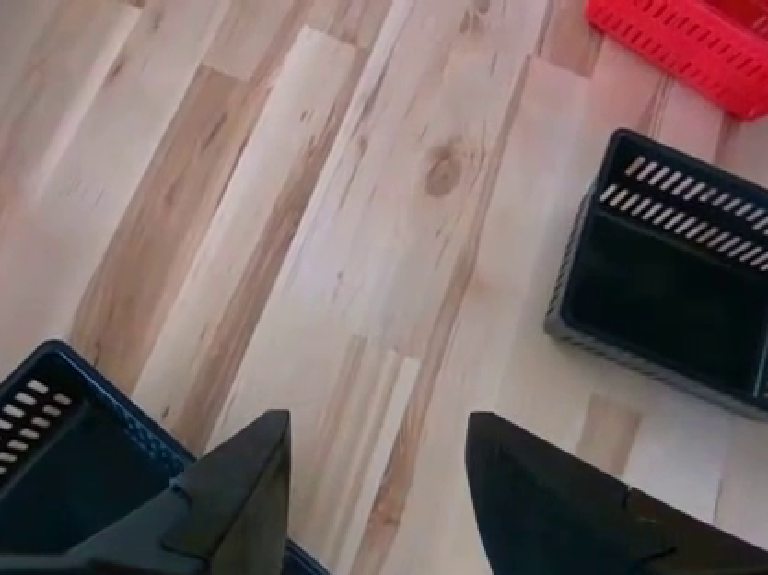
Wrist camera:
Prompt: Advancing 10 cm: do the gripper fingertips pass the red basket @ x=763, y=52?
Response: no

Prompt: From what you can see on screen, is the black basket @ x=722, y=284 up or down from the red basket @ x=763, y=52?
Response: down

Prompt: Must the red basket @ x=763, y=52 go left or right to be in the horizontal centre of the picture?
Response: left

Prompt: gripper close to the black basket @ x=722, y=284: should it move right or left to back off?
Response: left

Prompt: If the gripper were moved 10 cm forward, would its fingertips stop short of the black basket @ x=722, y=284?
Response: yes

